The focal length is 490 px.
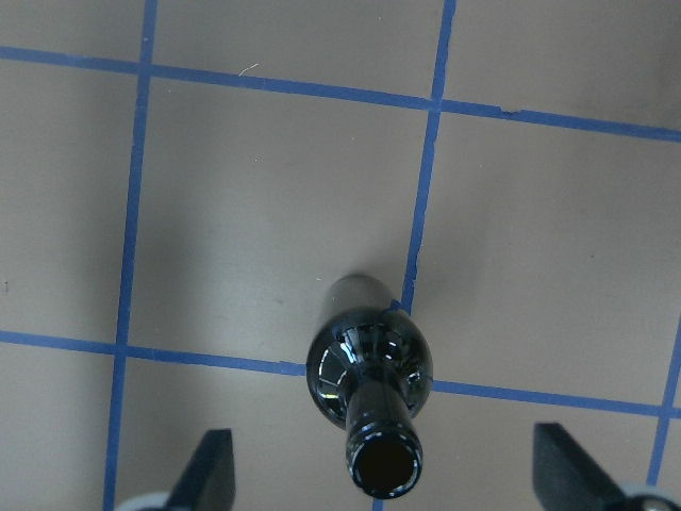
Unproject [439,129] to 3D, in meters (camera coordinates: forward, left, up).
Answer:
(0.410, -0.078, 0.102)

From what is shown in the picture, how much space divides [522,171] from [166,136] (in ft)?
0.98

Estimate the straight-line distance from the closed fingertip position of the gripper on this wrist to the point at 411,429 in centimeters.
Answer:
3.0

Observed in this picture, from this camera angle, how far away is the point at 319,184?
414mm

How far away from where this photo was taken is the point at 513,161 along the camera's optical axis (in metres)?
0.41

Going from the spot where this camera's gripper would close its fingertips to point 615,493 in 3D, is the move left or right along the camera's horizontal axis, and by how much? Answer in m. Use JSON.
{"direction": "right", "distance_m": 0.050}

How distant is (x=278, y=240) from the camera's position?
16.48 inches

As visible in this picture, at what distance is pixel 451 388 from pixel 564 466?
31.8 centimetres

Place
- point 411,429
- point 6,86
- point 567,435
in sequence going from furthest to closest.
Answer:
point 6,86, point 411,429, point 567,435

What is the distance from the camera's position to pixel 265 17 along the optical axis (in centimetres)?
39.9

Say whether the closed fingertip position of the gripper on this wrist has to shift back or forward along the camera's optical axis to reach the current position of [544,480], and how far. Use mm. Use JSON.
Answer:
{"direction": "back", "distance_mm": 22}

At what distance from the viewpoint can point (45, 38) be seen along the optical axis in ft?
1.31

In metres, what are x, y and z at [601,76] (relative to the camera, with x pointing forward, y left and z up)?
(0.407, -0.212, 0.146)

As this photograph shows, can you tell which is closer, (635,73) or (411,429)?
(411,429)

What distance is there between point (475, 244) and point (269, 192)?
18.0 centimetres

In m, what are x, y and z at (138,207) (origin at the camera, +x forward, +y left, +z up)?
(0.415, 0.175, 0.038)

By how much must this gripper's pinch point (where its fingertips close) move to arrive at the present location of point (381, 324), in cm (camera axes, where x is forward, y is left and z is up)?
(10.9, -0.8, 2.1)

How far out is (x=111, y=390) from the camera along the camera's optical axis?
1.413ft

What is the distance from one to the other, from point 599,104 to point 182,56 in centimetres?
34.7

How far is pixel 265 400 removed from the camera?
0.43 metres

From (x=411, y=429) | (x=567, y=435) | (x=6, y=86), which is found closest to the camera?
(x=567, y=435)

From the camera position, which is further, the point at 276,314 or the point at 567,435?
the point at 276,314

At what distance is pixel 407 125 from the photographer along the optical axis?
1.343 feet

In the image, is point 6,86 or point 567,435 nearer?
point 567,435

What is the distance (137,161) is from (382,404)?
31.4 centimetres

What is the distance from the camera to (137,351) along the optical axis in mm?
427

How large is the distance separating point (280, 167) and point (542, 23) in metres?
0.24
